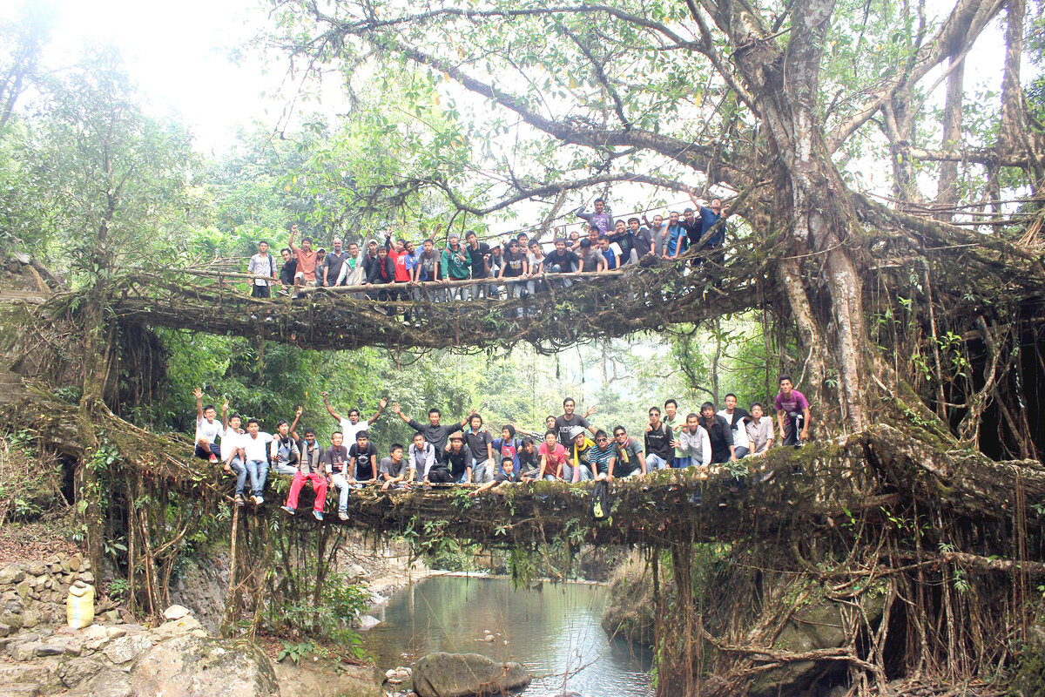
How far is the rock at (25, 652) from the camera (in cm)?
878.9
